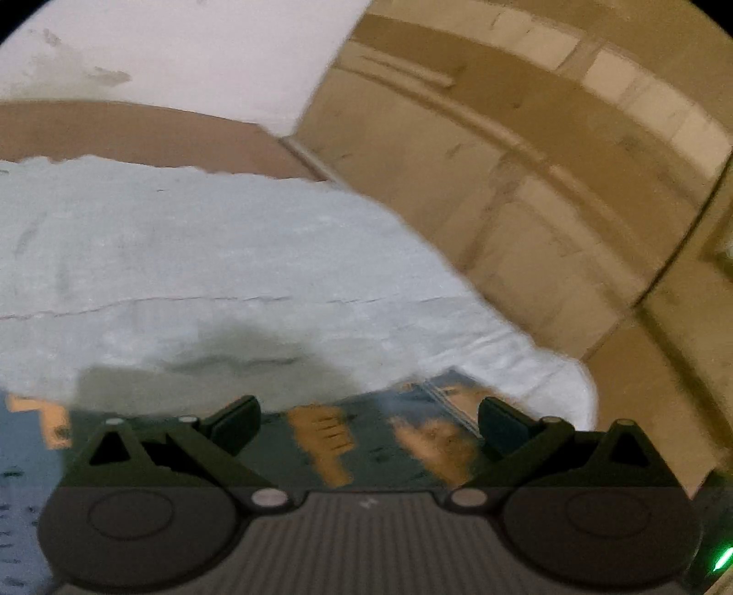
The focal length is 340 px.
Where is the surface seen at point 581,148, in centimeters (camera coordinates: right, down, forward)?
(46.8, -37.1, 57.9)

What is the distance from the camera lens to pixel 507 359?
463 mm

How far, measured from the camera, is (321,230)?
49.1cm

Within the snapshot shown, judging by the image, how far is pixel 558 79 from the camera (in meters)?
0.577

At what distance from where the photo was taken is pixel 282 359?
27.7 centimetres

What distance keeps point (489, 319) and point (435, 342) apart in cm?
17.1

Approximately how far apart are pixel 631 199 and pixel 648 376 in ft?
1.213

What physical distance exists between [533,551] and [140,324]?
273 millimetres

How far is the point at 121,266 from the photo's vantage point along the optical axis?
24.3 cm

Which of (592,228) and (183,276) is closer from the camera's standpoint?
(183,276)

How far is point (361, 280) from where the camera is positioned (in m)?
0.445

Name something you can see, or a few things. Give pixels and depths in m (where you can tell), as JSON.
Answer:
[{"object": "pants", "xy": [330, 439], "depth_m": 0.217}, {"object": "pale bed cover", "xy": [206, 256], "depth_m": 0.314}, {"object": "white wall", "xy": [183, 46]}]

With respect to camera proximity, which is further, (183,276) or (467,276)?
(467,276)

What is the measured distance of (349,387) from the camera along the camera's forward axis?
28.9 centimetres

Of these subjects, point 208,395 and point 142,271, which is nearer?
point 208,395

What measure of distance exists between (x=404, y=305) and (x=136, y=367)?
336mm

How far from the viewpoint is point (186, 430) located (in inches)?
3.36

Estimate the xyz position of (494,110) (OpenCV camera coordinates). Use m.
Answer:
(0.314, -0.516, 0.704)
